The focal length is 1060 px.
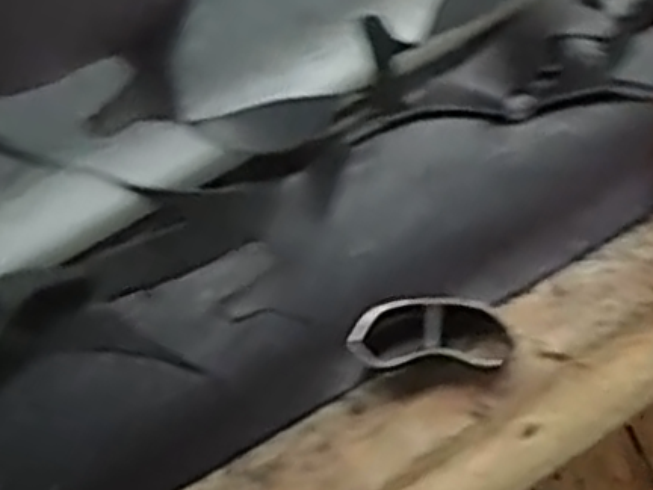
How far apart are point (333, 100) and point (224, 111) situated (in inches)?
2.28

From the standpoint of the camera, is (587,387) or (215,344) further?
(215,344)

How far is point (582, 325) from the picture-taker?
0.544 m

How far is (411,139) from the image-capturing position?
58.9 centimetres

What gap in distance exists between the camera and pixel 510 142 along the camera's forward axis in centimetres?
57.7

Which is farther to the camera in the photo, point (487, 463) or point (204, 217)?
point (204, 217)

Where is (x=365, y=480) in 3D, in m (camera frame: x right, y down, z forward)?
(0.019, 0.117, 0.530)

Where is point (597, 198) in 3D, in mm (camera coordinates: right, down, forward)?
(144, -25, 554)

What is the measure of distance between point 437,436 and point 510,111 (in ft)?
0.632

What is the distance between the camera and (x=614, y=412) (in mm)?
491

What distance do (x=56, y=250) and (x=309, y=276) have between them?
0.130 metres

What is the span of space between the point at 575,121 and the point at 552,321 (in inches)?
4.64

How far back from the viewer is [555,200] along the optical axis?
0.559m

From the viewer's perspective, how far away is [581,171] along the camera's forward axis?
56.3 cm

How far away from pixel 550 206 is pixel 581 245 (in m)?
0.027

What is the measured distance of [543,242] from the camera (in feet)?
1.820

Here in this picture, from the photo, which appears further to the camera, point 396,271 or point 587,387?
point 396,271

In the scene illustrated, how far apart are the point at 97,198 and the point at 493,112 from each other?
0.220 metres

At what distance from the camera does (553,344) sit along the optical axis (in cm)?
54.0

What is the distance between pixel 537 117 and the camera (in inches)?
23.44

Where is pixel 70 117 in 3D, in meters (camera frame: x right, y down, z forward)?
(-0.130, -0.066, 0.572)
